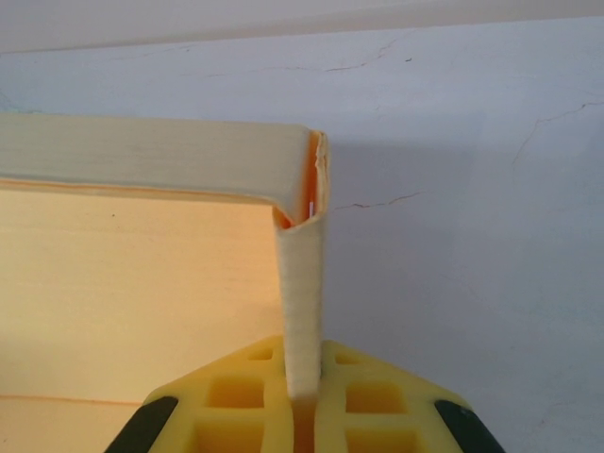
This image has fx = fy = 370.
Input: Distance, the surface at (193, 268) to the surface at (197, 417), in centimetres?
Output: 4.8
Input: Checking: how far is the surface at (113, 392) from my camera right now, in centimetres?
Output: 12.6
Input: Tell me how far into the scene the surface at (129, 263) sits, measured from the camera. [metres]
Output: 0.102
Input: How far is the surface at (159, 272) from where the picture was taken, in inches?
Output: 4.0
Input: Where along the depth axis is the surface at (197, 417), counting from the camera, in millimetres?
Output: 58
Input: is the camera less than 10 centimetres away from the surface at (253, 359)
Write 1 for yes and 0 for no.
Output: 1
